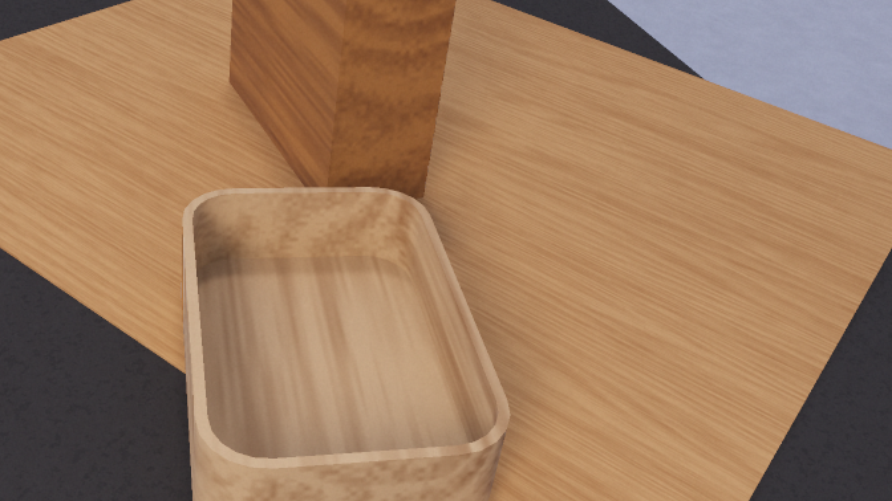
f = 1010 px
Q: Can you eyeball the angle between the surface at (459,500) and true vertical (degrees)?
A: 0
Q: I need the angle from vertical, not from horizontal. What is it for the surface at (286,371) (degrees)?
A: 90
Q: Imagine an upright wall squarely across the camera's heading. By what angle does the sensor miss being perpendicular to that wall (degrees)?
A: 55
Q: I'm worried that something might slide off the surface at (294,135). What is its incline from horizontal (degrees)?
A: 90
